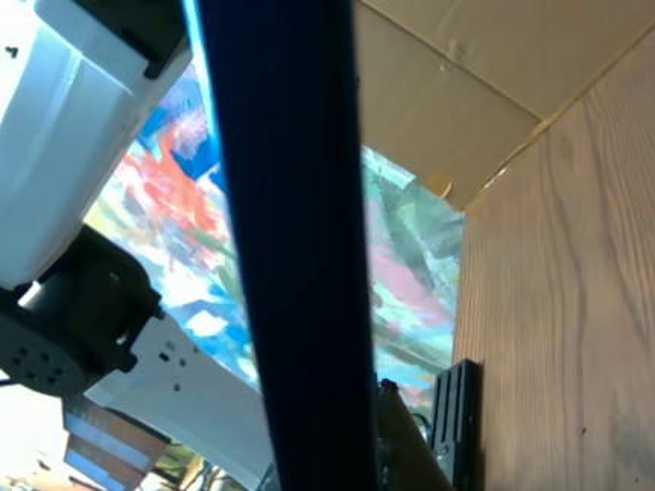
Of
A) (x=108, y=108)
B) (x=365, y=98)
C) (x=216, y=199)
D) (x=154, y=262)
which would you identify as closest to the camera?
(x=108, y=108)

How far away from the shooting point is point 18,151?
0.254m

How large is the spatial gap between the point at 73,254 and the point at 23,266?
44 mm

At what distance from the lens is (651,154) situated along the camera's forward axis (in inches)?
19.07

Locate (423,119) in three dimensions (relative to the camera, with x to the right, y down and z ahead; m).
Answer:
(0.151, -0.198, 0.772)

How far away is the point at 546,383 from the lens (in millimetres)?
463

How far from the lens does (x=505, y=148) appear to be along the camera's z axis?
2.523 ft

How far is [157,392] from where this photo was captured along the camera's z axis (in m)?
0.368

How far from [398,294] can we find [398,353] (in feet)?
0.767

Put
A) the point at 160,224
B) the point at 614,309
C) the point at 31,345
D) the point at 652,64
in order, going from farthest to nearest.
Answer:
the point at 160,224
the point at 652,64
the point at 614,309
the point at 31,345

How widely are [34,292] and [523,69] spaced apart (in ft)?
2.122

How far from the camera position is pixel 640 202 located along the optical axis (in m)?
0.466

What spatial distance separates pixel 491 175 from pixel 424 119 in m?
0.150

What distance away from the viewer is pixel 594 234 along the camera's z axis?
0.504 m

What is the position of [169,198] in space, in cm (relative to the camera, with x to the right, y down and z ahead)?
(-34.3, -10.2, 107.8)

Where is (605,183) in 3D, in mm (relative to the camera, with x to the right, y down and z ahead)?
(304, -68, 531)

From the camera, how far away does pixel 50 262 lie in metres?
0.322

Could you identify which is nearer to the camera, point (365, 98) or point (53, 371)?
point (53, 371)

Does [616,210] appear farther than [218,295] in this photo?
No

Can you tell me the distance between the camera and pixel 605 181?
0.533 m

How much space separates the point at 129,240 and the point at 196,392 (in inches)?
36.45

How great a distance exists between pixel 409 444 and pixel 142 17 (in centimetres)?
20.3

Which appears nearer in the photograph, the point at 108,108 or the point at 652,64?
the point at 108,108
